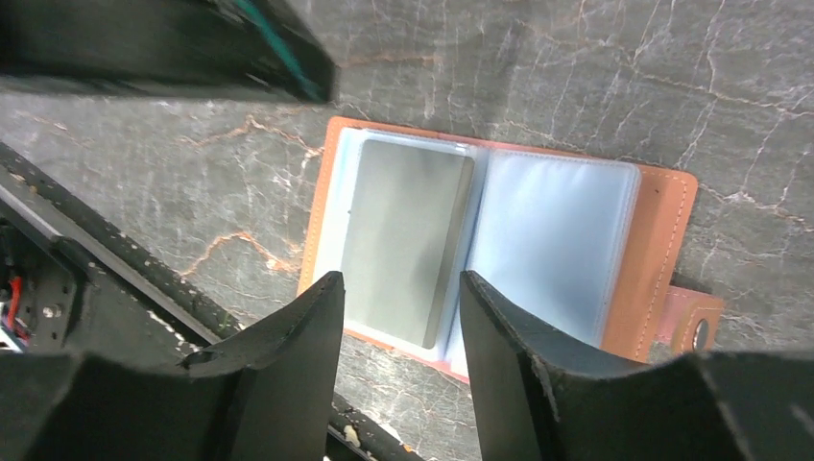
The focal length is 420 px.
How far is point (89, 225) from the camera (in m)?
0.311
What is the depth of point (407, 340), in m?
0.194
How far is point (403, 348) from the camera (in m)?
0.190
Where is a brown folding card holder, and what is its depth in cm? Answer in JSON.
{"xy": [659, 312], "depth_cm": 15.4}
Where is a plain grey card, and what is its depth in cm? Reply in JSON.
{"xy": [414, 180], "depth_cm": 18.4}
